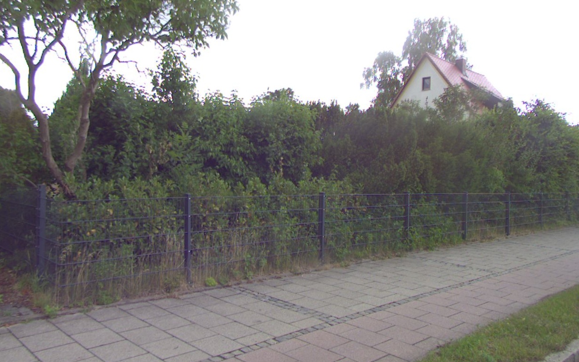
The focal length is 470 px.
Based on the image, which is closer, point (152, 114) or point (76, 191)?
point (76, 191)

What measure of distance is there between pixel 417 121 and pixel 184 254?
19.8 ft

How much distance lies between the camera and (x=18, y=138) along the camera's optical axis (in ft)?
18.8

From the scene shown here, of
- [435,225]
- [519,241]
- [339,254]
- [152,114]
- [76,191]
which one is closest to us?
[76,191]

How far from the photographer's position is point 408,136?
32.7 feet

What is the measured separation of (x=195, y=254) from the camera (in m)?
6.17

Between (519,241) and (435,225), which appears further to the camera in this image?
(519,241)

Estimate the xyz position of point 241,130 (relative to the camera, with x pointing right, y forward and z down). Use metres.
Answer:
(-0.88, 8.43, -0.88)

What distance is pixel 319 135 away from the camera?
9.65 meters

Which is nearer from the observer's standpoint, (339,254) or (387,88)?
(339,254)

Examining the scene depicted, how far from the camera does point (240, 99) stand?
8749 mm

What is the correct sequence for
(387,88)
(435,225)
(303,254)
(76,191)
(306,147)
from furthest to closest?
(387,88) > (435,225) > (306,147) > (303,254) > (76,191)

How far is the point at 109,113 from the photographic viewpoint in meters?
7.22

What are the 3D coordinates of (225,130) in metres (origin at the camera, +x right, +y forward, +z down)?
(-1.13, 8.18, -0.85)

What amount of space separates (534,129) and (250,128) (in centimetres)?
1089

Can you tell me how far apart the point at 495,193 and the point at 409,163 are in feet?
16.3

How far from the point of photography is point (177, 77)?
25.7 ft

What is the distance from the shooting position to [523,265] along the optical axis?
827 centimetres

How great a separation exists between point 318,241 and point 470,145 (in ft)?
21.0

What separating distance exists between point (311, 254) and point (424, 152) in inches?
190

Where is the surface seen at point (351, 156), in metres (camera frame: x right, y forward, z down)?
(1.28, 10.17, -0.50)

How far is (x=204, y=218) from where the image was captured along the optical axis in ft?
21.0

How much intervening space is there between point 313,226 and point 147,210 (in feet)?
8.78
